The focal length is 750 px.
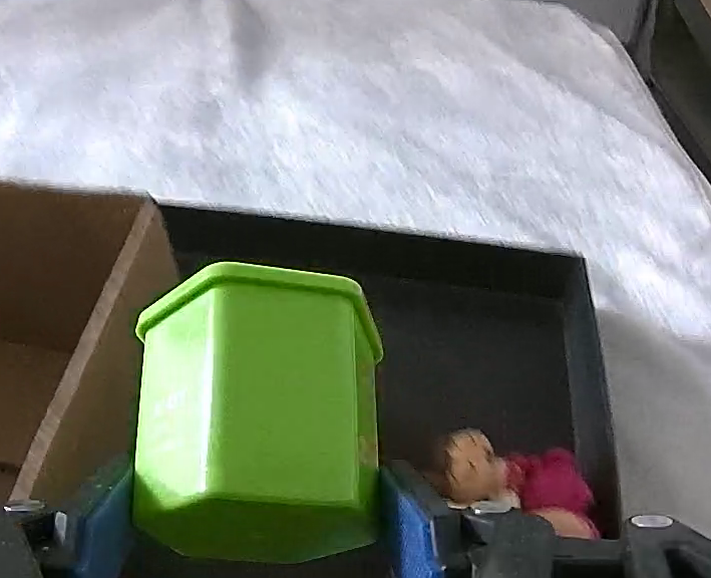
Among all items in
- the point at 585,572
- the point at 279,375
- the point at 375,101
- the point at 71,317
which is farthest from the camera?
the point at 375,101

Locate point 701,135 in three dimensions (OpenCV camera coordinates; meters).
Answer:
(0.297, -0.128, 0.579)

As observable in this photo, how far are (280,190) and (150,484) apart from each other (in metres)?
0.33

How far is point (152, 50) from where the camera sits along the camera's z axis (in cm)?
56.4

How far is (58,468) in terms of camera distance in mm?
184

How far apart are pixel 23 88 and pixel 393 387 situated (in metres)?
0.39

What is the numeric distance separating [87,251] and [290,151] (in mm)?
214

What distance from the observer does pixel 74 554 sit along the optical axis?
0.293 feet

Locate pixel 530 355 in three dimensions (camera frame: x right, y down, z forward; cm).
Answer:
(8.3, 3.1, 34.3)

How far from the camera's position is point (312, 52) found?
0.57 metres

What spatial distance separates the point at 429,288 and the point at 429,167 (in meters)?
0.12

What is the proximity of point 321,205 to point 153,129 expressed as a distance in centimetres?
14.0

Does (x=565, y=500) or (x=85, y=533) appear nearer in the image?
(x=85, y=533)

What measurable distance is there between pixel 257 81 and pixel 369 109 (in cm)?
9.0

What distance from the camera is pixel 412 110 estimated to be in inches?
19.96

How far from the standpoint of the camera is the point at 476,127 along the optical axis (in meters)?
0.49

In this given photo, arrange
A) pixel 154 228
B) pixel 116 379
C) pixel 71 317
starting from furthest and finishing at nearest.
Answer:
pixel 71 317
pixel 154 228
pixel 116 379

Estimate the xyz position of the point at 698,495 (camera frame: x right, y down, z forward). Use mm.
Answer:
(149, 87, 288)

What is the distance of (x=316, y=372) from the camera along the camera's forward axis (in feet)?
0.41

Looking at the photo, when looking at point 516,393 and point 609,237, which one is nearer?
point 516,393

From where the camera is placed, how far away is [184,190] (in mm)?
430

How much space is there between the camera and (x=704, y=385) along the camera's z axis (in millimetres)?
334
